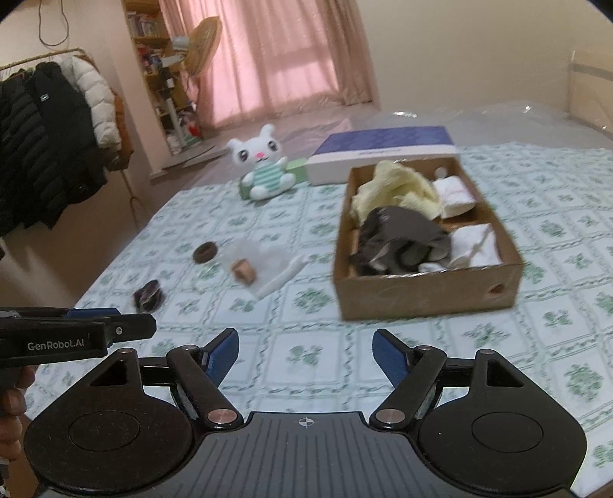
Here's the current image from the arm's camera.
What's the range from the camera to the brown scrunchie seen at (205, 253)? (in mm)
It's 511 millimeters away.
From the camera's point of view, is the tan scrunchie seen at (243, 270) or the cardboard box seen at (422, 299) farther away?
Looks like the tan scrunchie.
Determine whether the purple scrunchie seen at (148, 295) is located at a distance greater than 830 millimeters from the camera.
no
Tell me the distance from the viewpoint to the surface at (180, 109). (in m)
Roughly 1.876 meters.
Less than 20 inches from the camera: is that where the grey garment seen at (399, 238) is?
yes
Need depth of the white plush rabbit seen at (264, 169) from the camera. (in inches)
About 25.4 inches.
